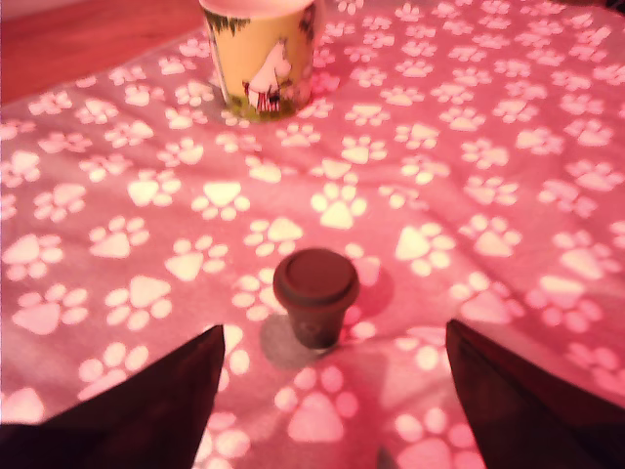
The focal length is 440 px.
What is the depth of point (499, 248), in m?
0.25
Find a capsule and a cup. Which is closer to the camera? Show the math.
Capsule: pixel (316, 296), depth ≈ 17.3 cm
Cup: pixel (260, 57), depth ≈ 30.3 cm
Compare the depths: 17.3 < 30.3
Closer: capsule
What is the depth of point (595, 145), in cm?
31.4
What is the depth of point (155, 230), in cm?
25.7
